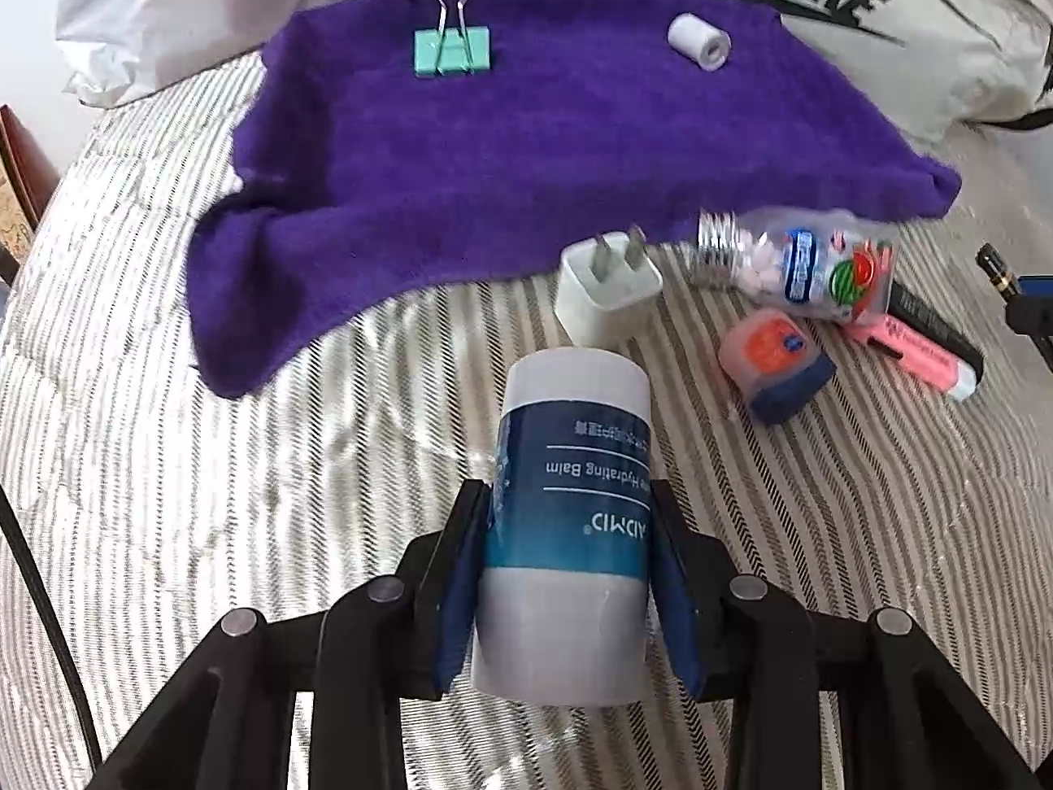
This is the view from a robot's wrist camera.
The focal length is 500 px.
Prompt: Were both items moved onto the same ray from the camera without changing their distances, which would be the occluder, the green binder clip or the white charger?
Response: the white charger

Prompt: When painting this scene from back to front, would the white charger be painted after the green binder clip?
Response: yes

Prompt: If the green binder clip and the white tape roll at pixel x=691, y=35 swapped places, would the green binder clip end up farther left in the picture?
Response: no

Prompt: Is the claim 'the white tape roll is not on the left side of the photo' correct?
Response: yes

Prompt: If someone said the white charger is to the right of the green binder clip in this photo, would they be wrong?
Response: no

